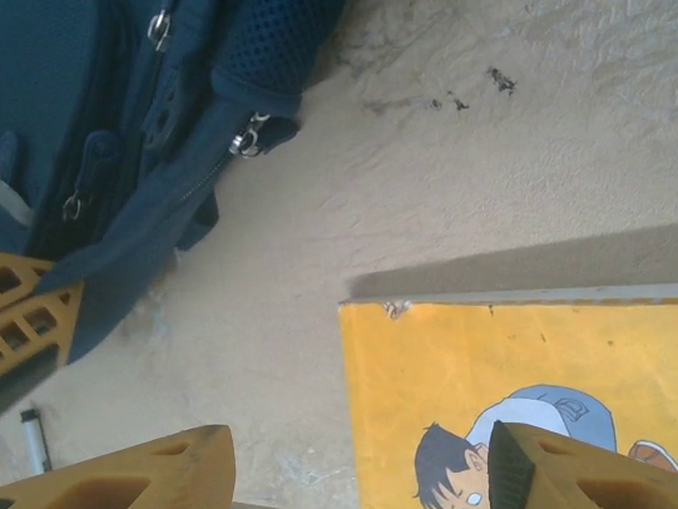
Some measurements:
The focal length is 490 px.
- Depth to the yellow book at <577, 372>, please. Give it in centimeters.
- 14.6 cm
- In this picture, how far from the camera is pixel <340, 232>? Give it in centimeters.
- 21.1 cm
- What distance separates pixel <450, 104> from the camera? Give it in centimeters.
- 18.1 cm
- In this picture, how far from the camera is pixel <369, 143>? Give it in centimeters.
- 20.1 cm
